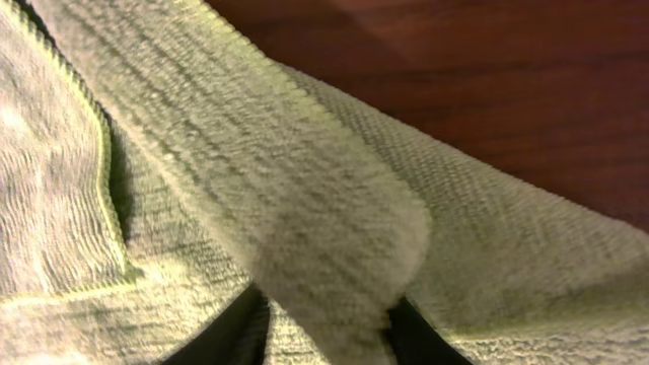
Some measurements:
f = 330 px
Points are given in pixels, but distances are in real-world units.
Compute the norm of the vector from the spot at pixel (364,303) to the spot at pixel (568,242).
Approximately 5.2cm
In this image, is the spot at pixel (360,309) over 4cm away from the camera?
Yes
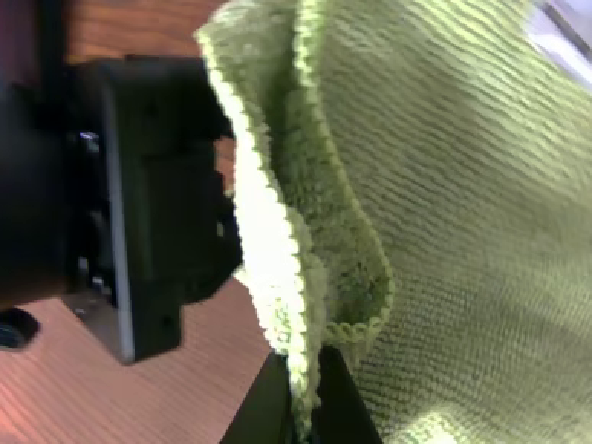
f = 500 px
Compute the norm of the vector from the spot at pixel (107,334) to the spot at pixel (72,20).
Approximately 25.7cm
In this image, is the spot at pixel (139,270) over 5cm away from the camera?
Yes
